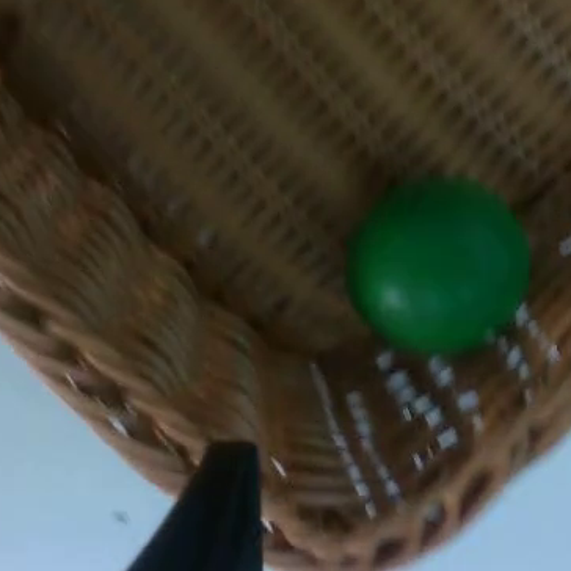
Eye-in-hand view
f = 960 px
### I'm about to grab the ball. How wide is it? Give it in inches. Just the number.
1.6

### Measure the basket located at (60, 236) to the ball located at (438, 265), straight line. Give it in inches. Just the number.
3.5

